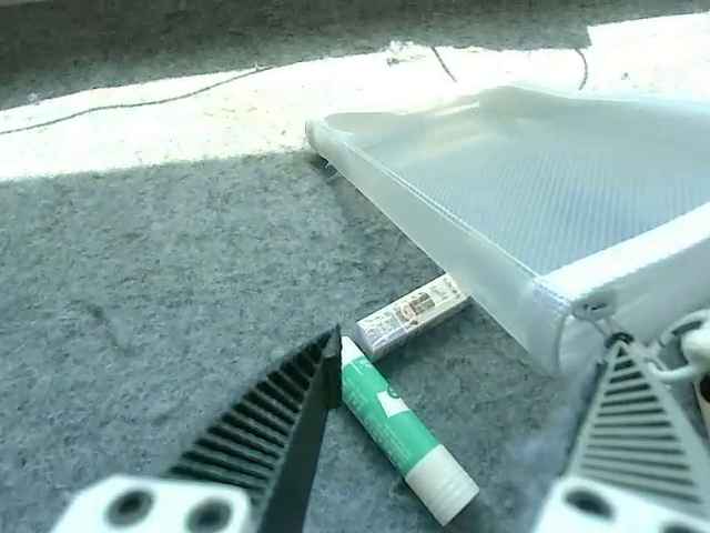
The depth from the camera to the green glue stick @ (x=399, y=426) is 19.5 cm.
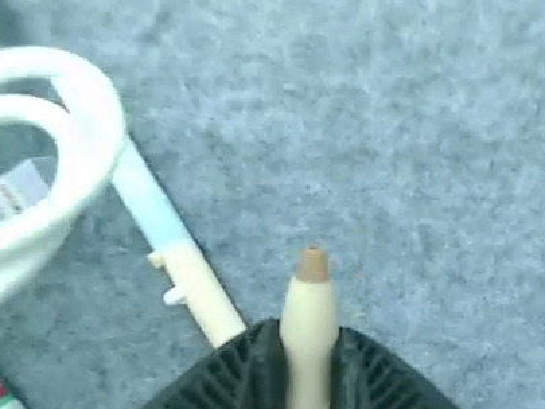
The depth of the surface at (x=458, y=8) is 16.8 cm.
